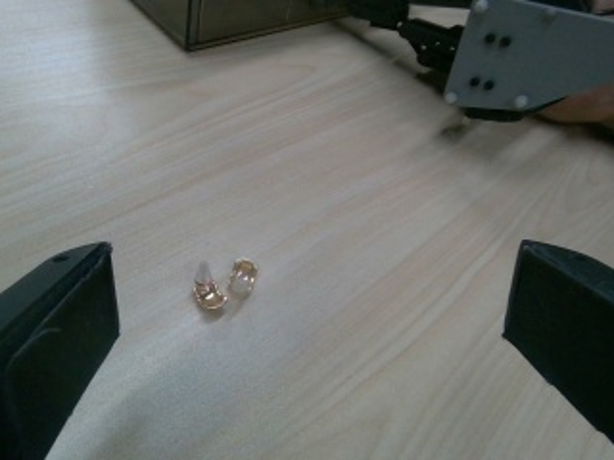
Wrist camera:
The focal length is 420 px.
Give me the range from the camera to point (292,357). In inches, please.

~6 in

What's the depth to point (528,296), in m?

~0.09 m

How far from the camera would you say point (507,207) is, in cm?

~24 cm

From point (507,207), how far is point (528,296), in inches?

~7 in

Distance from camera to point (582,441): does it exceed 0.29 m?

No

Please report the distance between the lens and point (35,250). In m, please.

~0.14 m

